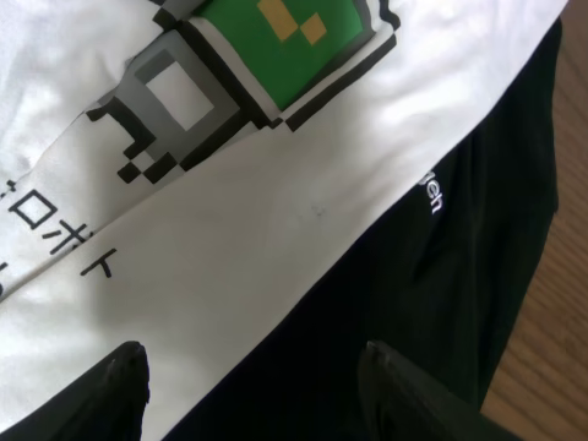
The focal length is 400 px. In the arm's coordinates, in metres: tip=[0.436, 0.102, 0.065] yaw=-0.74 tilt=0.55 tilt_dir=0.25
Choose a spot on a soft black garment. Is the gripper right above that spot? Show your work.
Soft black garment: at (422, 289)
Spot straight below the gripper: (204, 309)
Gap right in the image ~ 0.099 m
Gap up in the image ~ 0.003 m
Image right, in the arm's axes = (cos(yaw), sin(yaw)) = (cos(-0.74), sin(-0.74)) = (0.738, -0.674)
Image up, in the arm's axes = (-sin(yaw), cos(yaw)) = (0.674, 0.738)
Move = gap right * image right + gap up * image up = 0.099 * (0.738, -0.674) + 0.003 * (0.674, 0.738) = (0.075, -0.065) m
New position = tip + move = (0.436, 0.102) + (0.075, -0.065) = (0.511, 0.037) m
Length of the move = sqrt(0.075**2 + (-0.065)**2) = 0.099 m
Lined up (within 0.02 m)? 0.099 >= 0.02, so no
